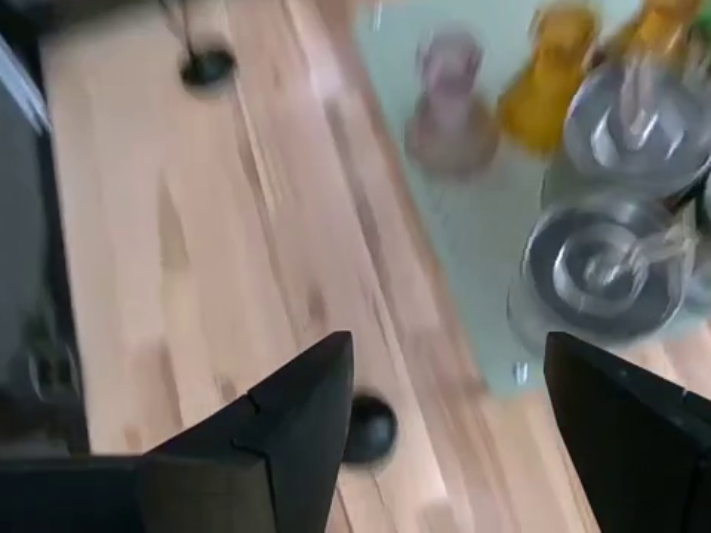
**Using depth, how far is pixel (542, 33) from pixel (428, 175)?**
approx. 11.9 centimeters

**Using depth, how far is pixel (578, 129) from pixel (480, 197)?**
approx. 10.0 centimeters

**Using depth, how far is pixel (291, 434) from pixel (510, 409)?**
approx. 39.4 centimeters

